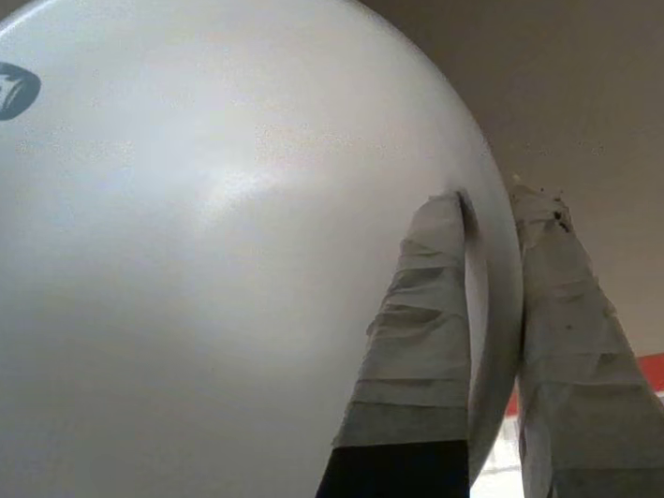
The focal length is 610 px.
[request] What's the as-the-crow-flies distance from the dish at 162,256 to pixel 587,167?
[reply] around 11.7 cm
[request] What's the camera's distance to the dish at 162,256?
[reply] around 16.7 cm
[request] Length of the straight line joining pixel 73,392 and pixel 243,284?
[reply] around 4.6 cm
